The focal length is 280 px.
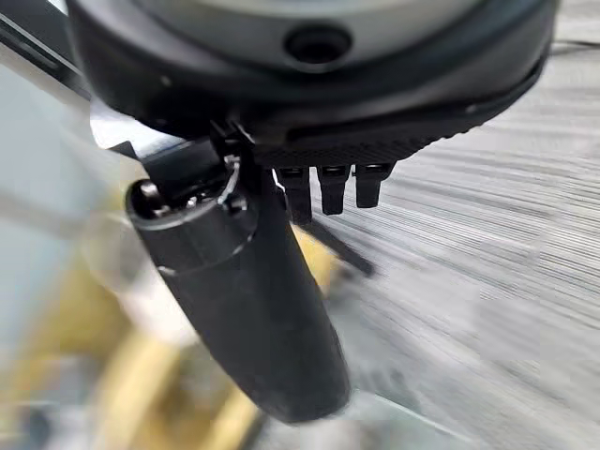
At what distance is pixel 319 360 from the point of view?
0.255 ft

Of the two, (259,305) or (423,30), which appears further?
(259,305)

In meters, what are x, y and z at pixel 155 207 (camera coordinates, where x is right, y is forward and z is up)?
(-0.032, 0.063, 0.006)

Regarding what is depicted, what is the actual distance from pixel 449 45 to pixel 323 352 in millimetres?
72

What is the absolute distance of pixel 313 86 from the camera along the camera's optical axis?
46 millimetres

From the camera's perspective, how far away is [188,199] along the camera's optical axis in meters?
0.064

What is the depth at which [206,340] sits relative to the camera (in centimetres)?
7.2

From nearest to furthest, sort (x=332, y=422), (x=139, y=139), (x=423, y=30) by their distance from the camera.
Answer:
(x=423, y=30)
(x=139, y=139)
(x=332, y=422)

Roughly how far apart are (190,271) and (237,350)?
2.4cm

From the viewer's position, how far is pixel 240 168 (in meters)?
0.060

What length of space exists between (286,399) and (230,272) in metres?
0.043

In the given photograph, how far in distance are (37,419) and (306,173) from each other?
454 mm

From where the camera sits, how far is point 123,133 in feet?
0.208

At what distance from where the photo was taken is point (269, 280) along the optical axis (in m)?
0.066

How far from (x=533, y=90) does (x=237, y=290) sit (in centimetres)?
58.5

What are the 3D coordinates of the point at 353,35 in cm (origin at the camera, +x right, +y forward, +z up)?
(0.8, 4.0, 2.8)

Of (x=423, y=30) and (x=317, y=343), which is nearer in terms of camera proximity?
(x=423, y=30)

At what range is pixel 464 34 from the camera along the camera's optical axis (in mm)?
39

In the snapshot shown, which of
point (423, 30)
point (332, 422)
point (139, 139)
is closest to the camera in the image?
point (423, 30)

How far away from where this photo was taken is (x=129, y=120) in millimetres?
61

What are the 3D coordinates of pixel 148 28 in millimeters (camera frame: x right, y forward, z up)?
(-21, 40, 29)

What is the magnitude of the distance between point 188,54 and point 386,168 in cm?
8.0
